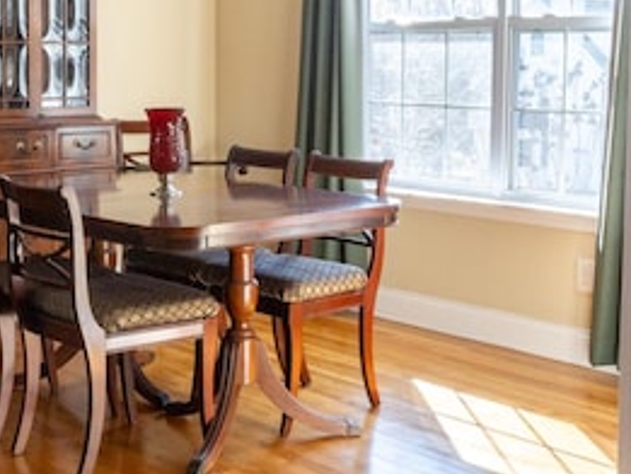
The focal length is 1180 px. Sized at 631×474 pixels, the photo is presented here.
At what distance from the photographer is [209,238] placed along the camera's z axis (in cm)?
326

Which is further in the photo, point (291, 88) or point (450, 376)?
point (291, 88)

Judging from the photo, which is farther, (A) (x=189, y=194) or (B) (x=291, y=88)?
(B) (x=291, y=88)

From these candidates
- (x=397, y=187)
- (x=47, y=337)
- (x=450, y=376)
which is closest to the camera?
(x=47, y=337)

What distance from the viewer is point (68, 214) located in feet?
10.6

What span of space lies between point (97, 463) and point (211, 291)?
2.11ft

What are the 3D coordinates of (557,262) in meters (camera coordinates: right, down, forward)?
(0.98, 0.10, 4.92)

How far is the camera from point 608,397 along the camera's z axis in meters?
4.46

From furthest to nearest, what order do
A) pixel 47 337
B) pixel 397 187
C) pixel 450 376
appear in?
1. pixel 397 187
2. pixel 450 376
3. pixel 47 337

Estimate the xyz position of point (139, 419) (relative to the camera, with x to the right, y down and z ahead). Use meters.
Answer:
(-0.60, 0.62, 4.07)

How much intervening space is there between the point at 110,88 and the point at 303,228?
9.44 ft

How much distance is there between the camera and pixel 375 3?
18.5 ft

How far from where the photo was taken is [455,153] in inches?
211

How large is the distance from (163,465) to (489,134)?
228 centimetres

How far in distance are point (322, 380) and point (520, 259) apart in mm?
1081

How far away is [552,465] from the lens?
3.72 meters

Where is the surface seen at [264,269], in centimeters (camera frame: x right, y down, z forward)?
(-17, 11, 396)

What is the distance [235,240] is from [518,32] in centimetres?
217

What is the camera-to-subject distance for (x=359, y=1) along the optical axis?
5546mm

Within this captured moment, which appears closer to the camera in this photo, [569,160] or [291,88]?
[569,160]

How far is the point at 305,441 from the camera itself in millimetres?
3865

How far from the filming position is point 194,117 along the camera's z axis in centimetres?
642

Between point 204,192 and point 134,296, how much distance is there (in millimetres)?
578
